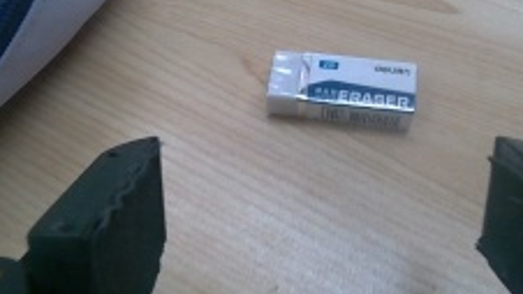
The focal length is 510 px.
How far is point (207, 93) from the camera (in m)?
0.160
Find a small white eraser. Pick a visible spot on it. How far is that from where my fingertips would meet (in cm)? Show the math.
Where the fingertips would meet: at (321, 170), depth ≈ 11.2 cm
Small white eraser: at (334, 89), depth ≈ 14.6 cm
Ahead = object depth - fingertip depth = 14.6 - 11.2 = 3.4 cm
Right of the fingertips ≈ 0.7 cm
Down from the fingertips ≈ -2.1 cm
Straight-line distance = sqrt(ahead^2 + right^2 + down^2) = sqrt(3.4^2 + 0.7^2 + (-2.1)^2) = 4.1 cm
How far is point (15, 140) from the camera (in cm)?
15.4
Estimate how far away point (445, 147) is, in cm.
14.8
